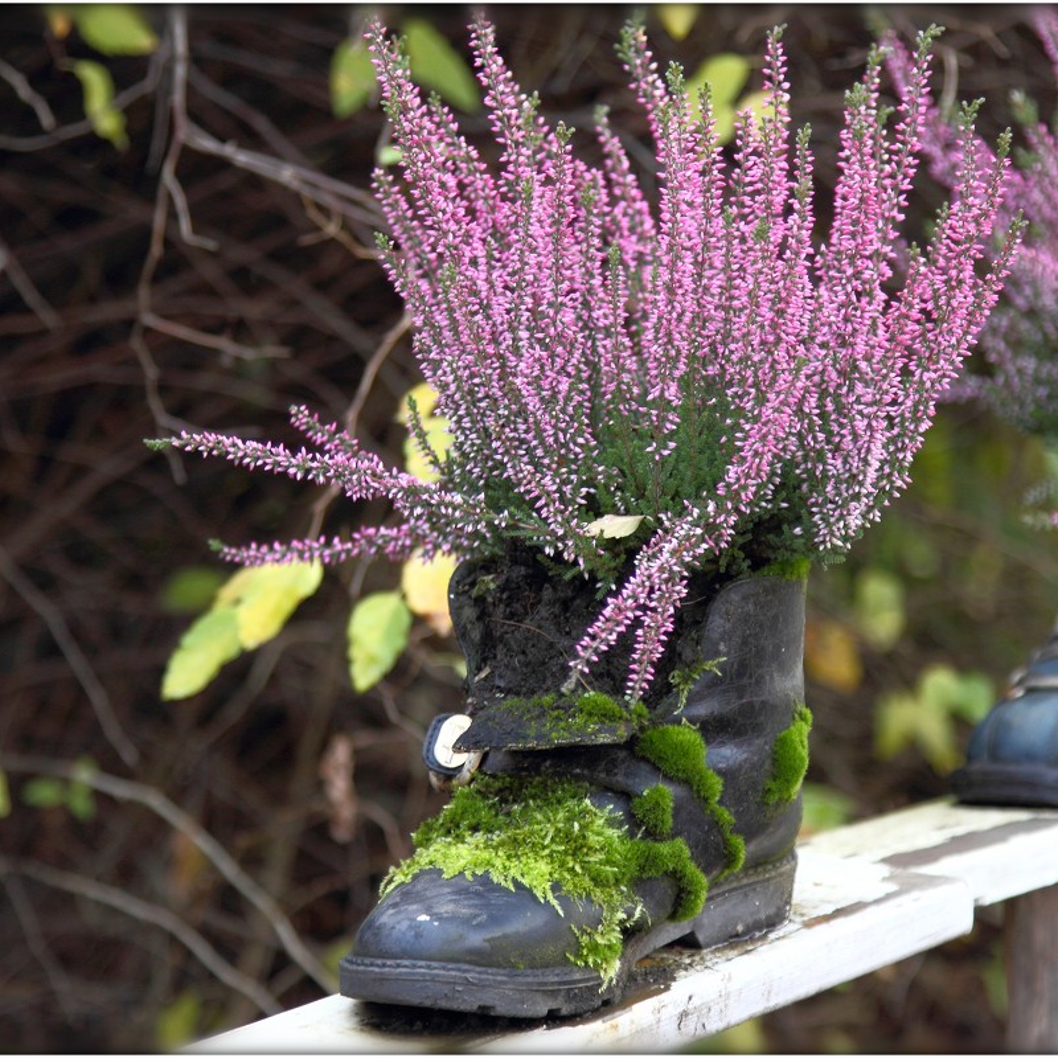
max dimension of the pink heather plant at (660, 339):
354 mm
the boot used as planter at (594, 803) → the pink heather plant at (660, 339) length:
192 mm
